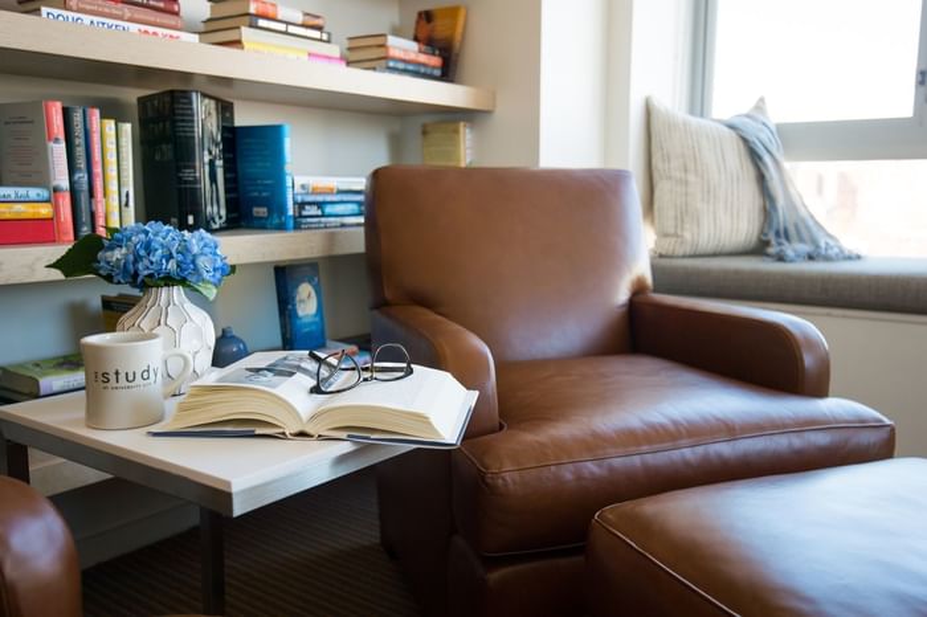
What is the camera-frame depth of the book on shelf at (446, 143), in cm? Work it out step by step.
Opposite edges: (421, 145), (472, 145)
Actual size across the line of sight ≈ 15.4 cm
Size in the image = 472 - 421 = 51 px
Focal length ≈ 790 px
Depth = focal length × actual size / size in the image = 790 × 15.4 / 51 = 238.5 cm
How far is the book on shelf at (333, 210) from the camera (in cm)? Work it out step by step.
Opposite edges: (294, 209), (364, 209)
Actual size across the line of sight ≈ 18.0 cm
Size in the image = 364 - 294 = 70 px
Depth = focal length × actual size / size in the image = 790 × 18.0 / 70 = 203.1 cm
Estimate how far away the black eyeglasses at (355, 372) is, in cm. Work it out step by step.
Opposite edges: (314, 374), (413, 365)
Actual size across the line of sight ≈ 14.0 cm
Size in the image = √((413 - 314)² + (374 - 365)²) = 99 px
Depth = focal length × actual size / size in the image = 790 × 14.0 / 99 = 111.7 cm
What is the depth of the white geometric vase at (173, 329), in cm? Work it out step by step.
Opposite edges: (140, 298), (209, 369)
Actual size across the line of sight ≈ 14.9 cm
Size in the image = √((209 - 140)² + (369 - 298)²) = 99 px
Depth = focal length × actual size / size in the image = 790 × 14.9 / 99 = 118.9 cm
